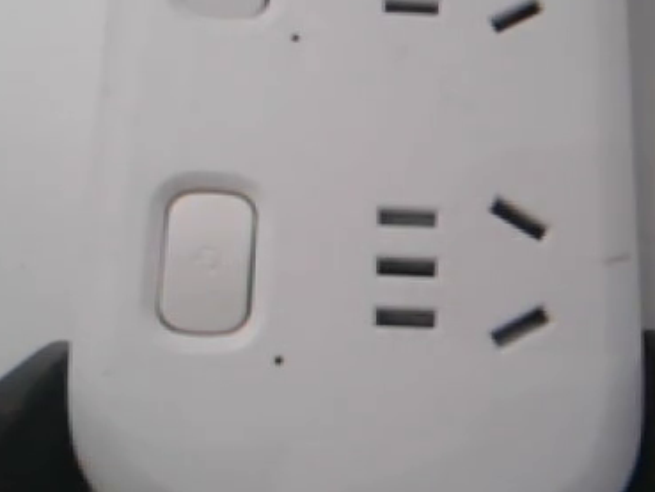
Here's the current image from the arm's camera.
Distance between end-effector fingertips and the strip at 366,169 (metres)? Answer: 0.038 metres.
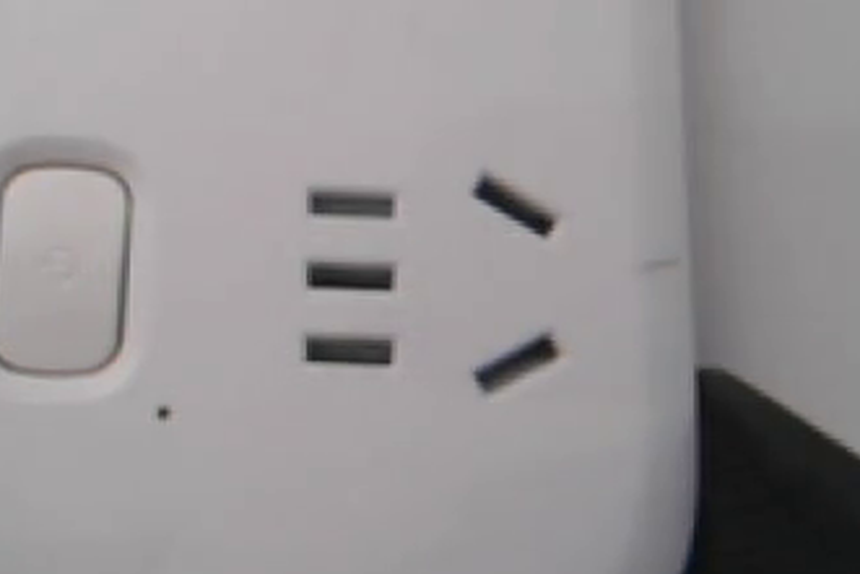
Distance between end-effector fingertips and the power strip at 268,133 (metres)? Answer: 0.038 metres.
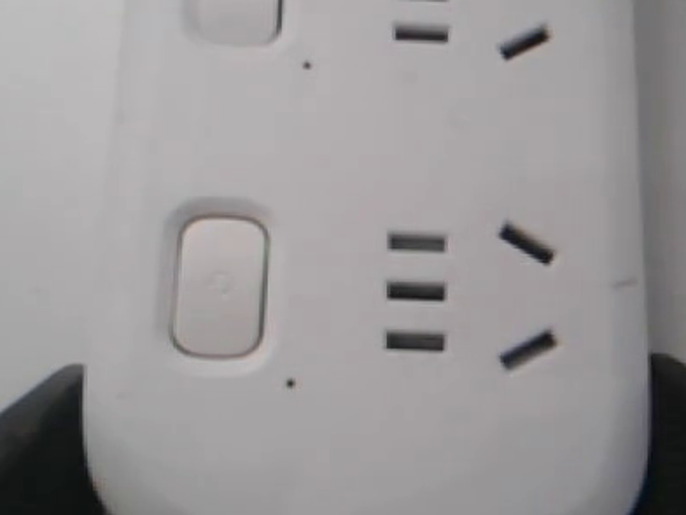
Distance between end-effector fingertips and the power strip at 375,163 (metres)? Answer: 0.042 metres.
